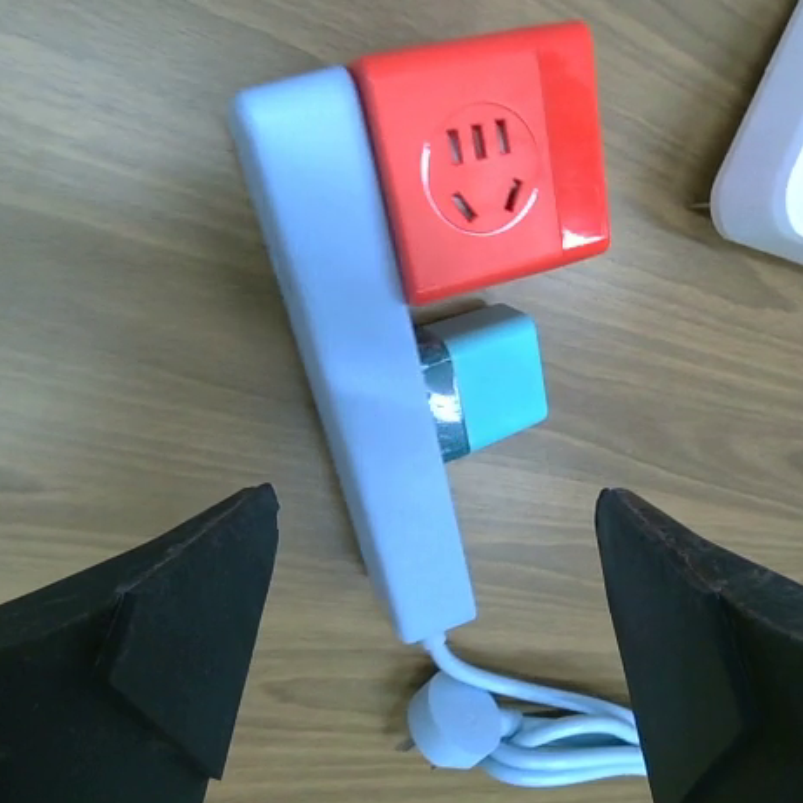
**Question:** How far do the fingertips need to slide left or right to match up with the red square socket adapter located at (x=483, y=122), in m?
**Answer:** 0.01 m to the right

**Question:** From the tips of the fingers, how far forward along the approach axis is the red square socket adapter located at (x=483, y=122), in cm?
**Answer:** ~8 cm

